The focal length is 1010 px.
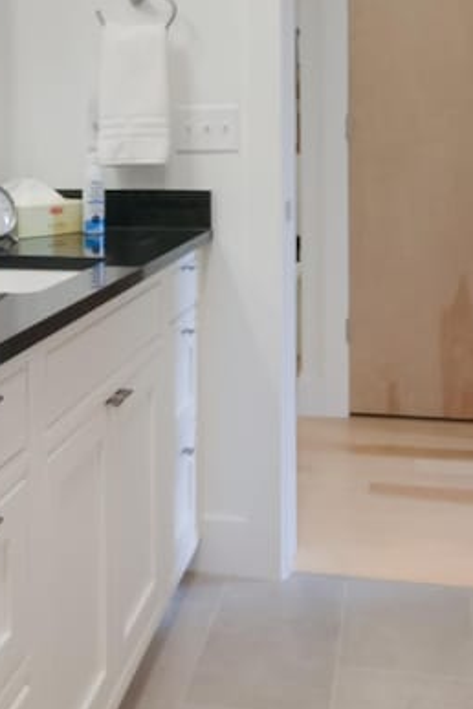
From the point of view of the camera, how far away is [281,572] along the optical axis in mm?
2587

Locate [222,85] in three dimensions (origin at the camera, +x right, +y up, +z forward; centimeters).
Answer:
(-3, 65, 236)

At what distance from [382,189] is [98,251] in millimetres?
1853

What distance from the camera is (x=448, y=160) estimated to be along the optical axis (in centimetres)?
361

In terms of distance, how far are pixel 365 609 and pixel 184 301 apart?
811 mm

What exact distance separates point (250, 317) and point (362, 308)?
1378 millimetres

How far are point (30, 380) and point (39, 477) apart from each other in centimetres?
14

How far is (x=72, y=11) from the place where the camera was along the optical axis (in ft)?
7.86

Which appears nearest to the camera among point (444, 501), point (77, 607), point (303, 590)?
point (77, 607)

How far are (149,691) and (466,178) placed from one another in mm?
2205

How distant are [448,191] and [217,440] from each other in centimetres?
157

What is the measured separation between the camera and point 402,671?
221cm

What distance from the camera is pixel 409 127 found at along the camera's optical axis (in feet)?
11.8

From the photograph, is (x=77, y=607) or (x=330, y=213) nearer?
(x=77, y=607)

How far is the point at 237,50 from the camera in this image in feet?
7.67

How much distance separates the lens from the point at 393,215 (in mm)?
3681

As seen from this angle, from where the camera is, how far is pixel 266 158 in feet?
7.80

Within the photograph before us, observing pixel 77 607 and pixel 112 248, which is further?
pixel 112 248

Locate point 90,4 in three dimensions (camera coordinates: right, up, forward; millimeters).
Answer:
(-363, 865, 2384)

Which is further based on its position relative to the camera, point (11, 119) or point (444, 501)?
point (444, 501)

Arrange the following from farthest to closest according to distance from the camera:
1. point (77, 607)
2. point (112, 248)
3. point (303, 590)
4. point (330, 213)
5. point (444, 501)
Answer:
point (330, 213)
point (444, 501)
point (303, 590)
point (112, 248)
point (77, 607)

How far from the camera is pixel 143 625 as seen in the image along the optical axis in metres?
2.03

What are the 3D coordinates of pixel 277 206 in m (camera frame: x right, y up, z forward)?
(0.10, 0.36, 2.39)
